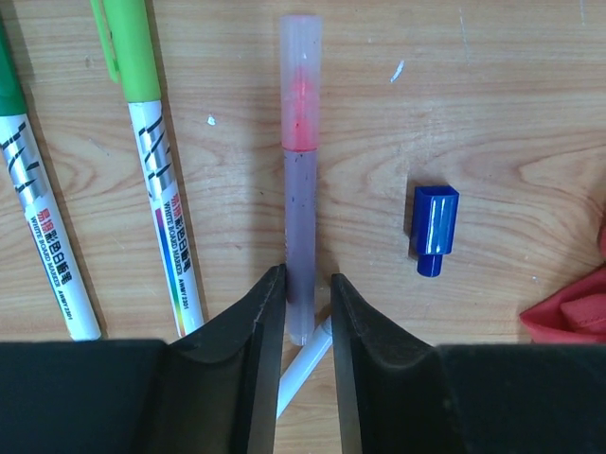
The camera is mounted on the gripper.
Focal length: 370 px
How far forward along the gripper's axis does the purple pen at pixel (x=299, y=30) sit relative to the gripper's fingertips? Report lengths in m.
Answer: 0.03
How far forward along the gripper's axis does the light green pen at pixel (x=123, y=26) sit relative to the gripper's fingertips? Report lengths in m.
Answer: 0.03
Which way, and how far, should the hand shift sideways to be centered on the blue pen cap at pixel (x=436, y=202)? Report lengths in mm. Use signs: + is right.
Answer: 44
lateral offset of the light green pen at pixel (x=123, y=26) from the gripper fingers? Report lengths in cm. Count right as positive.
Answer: -5
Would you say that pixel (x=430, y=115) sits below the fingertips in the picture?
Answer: no
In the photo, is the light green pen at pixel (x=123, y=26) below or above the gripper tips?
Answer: above
